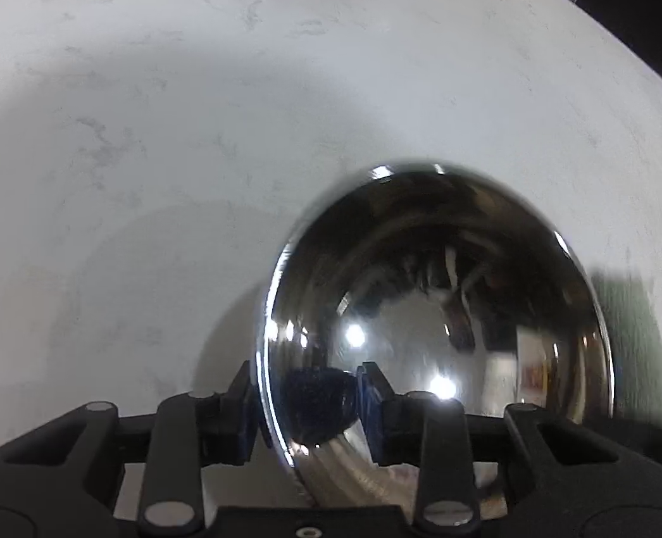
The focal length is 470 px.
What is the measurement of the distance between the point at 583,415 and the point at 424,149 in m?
0.155

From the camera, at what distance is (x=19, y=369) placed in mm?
141

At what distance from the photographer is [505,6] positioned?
1.164 feet

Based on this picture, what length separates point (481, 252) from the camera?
0.164m

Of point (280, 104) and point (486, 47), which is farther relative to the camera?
point (486, 47)

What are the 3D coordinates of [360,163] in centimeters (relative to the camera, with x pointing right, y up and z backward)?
(1.4, 5.1, -22.4)

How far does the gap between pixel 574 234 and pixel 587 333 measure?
12.4cm

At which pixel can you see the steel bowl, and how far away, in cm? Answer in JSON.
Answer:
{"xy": [432, 299], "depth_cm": 16.8}

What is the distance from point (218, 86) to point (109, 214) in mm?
86

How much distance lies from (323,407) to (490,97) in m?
0.239

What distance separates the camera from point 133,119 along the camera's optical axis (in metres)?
0.193

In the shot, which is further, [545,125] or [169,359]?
[545,125]

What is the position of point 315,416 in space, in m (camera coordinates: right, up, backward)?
(-0.004, -0.043, -0.133)

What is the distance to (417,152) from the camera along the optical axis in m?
0.240

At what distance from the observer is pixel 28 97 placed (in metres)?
0.179

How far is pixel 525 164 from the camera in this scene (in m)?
0.270

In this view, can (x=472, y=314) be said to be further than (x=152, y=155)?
No

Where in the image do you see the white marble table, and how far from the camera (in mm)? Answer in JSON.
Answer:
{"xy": [78, 97], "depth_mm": 188}

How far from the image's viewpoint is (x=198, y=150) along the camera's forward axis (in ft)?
0.650
